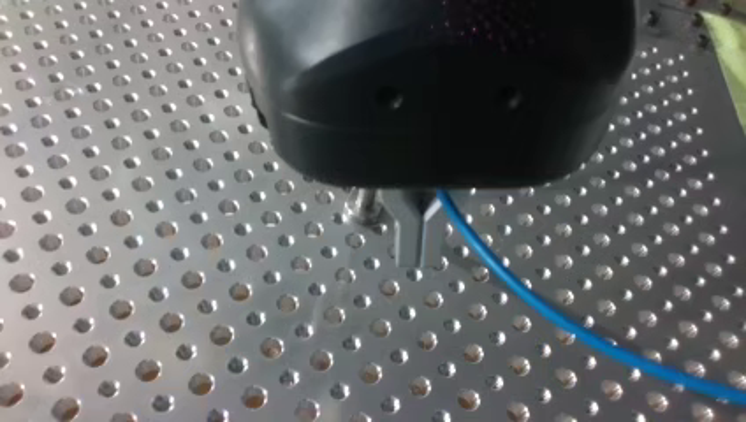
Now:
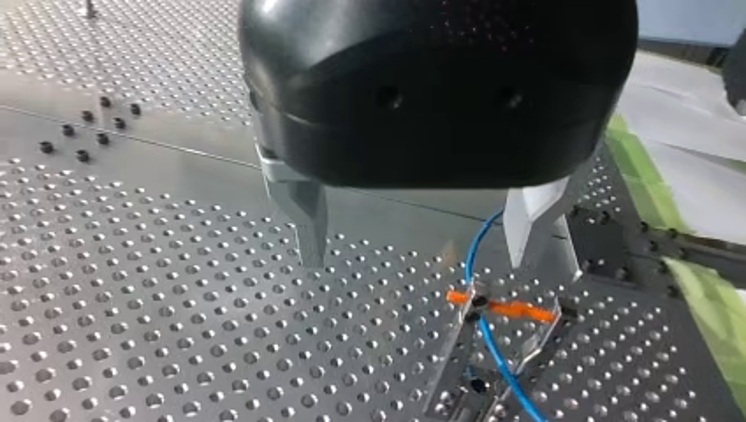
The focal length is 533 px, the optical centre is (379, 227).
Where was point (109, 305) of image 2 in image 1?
[78, 0]
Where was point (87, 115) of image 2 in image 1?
out of view
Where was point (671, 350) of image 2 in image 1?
[686, 95]
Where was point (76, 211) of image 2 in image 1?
out of view
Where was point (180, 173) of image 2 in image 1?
out of view
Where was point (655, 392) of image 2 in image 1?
[658, 126]
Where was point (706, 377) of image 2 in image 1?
[720, 119]
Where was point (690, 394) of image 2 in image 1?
[698, 133]
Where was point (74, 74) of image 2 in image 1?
out of view
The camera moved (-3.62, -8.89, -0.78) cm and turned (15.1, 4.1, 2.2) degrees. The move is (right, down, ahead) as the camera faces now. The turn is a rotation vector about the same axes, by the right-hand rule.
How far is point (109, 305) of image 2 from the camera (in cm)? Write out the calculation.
Same point in image 1: (78, 0)
Lens distortion: small
With the camera's turn undone = (78, 0) rotated by (-15.1, -4.1, -2.2) degrees = (43, 158)
Parallax in y = 158 − 305 = -147 px
Pixels from centre = 158 − 227 = -69 px
Depth = (focal length × move down − pixels from centre × move ahead) / parallax = (533 × (-8.89) − (-69) × (-0.78)) / (-147) = (-4738.37 − 53.82) / (-147) = -4792.19 / (-147) = 32.6 cm
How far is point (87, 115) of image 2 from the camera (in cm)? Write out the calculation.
Same point in image 1: out of view, so can't triangulate
Depth ≈ 48.1 cm
